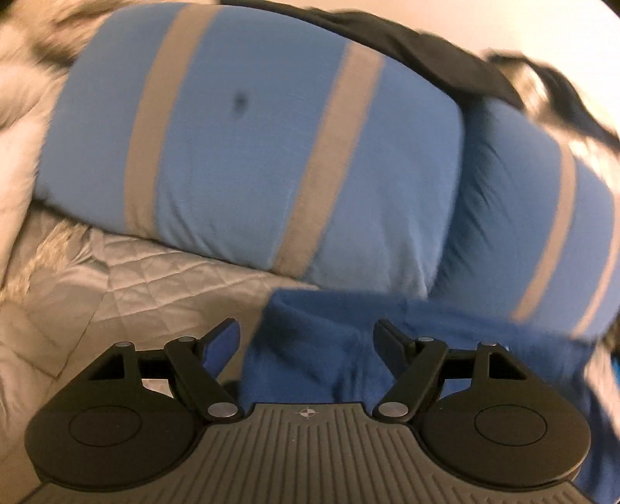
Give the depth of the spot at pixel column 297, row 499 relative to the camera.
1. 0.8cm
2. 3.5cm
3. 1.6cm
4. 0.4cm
2

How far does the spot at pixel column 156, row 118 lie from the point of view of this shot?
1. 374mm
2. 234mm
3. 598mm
2

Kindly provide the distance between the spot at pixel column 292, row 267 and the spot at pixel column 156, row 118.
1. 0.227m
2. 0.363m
1

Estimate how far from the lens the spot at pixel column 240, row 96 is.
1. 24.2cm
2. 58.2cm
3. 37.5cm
1

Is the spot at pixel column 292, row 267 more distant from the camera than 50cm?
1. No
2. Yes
1

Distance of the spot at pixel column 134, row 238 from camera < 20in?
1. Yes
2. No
1

